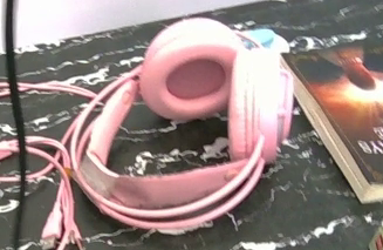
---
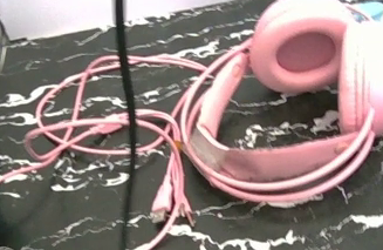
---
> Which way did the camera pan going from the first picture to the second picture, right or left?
left
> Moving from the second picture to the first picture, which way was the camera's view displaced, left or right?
right
